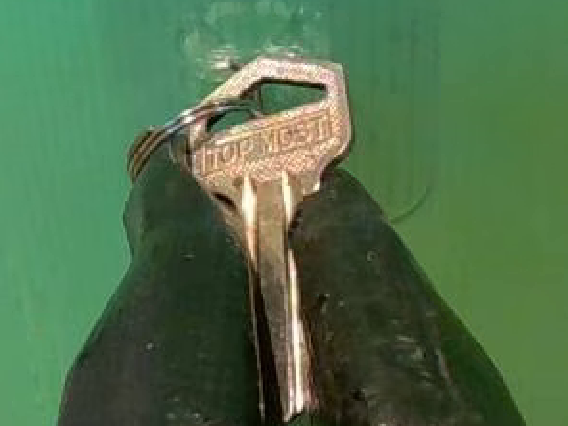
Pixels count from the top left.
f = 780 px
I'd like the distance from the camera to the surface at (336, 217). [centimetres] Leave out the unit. 8.2
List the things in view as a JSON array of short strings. ["key", "split ring", "two dark gripper fingers", "green surface"]
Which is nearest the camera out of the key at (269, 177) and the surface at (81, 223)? key at (269, 177)
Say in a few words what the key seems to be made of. Shiny metal
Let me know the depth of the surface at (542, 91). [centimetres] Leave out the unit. 12.9
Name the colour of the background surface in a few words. Green
